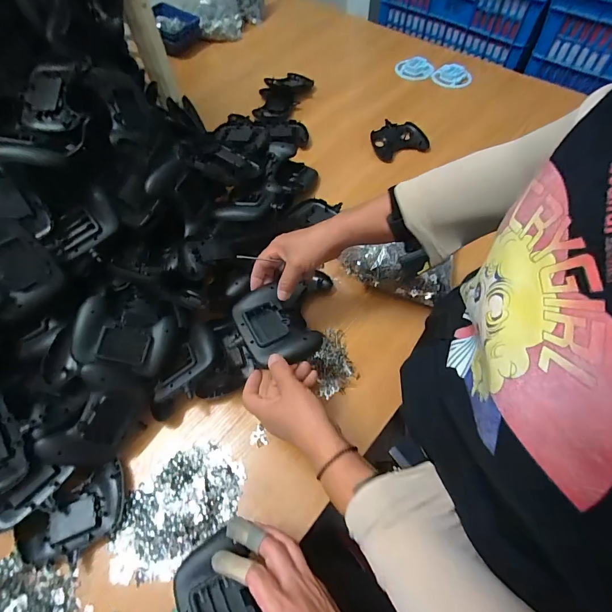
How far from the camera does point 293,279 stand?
472 millimetres

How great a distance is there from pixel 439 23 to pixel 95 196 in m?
1.389

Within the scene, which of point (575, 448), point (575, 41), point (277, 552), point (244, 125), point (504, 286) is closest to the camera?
point (575, 448)

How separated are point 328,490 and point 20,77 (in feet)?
2.267

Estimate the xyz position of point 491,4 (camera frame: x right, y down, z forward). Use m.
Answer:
(0.601, -0.978, 1.160)

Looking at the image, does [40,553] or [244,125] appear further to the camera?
[244,125]

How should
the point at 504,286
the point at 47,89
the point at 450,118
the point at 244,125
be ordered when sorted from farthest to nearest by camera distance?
the point at 450,118 > the point at 244,125 > the point at 47,89 > the point at 504,286

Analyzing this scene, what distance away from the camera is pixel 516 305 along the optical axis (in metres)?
0.205

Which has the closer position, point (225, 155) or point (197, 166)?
point (197, 166)

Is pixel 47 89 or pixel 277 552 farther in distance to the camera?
pixel 47 89

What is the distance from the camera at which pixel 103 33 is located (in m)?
0.609

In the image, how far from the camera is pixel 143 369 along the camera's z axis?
0.476 metres

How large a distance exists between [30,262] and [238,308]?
267 millimetres

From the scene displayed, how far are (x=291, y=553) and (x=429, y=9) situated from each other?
163.8 cm

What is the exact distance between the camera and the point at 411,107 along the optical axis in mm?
911

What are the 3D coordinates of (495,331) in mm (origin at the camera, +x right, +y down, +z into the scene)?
(110, 15, 208)

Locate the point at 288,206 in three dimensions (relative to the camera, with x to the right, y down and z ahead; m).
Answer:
(-0.032, -0.185, 0.667)

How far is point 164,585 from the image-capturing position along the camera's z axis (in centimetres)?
41.1

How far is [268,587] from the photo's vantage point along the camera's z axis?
30.7 centimetres

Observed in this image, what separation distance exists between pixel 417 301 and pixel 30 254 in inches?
21.53

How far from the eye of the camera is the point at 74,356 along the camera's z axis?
1.457 feet

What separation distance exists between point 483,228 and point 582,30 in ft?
3.731

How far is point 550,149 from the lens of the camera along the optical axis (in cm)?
33.5
